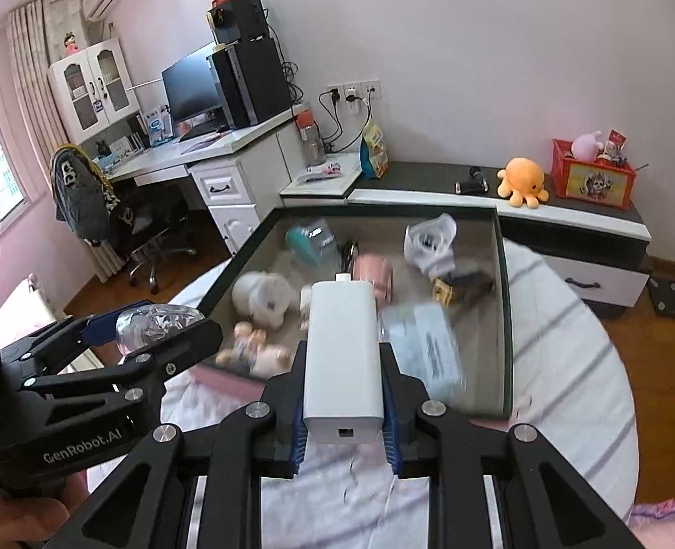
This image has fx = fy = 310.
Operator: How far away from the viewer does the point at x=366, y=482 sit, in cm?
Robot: 18.4 cm
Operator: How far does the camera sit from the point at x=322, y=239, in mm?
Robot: 339 mm
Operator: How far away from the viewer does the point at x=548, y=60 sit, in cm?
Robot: 73.2 cm
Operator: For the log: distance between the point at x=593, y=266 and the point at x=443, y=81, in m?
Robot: 0.897 m
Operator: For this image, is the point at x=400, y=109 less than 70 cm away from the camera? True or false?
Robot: False
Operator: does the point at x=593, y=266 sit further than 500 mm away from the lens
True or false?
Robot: True
